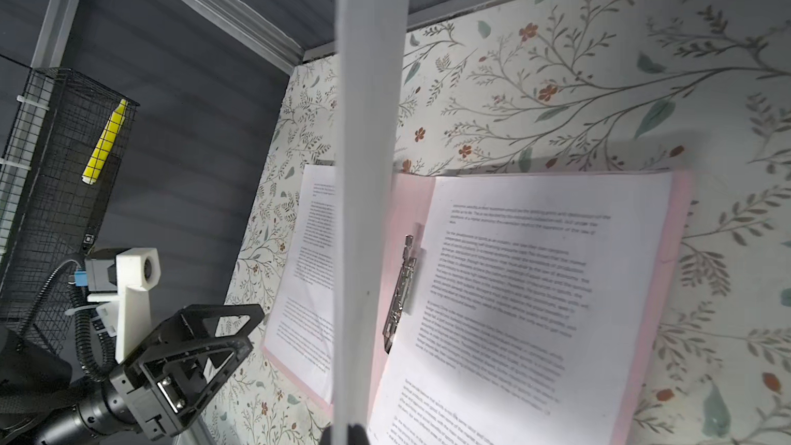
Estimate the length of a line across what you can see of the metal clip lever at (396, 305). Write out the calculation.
Physical size ≈ 12.7 cm
Edge pixels: (386, 351), (413, 239)
Size in pixels = √((413 - 386)² + (351 - 239)²) = 115 px
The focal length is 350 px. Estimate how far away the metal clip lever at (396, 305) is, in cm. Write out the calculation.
Distance from the camera = focal length × physical size / size in pixels = 350 × 12.7 / 115 = 38.7 cm
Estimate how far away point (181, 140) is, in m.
0.674
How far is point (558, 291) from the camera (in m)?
0.262
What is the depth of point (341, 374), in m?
0.075
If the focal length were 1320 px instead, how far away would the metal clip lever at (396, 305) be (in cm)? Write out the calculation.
Distance from the camera = focal length × physical size / size in pixels = 1320 × 12.7 / 115 = 145.8 cm
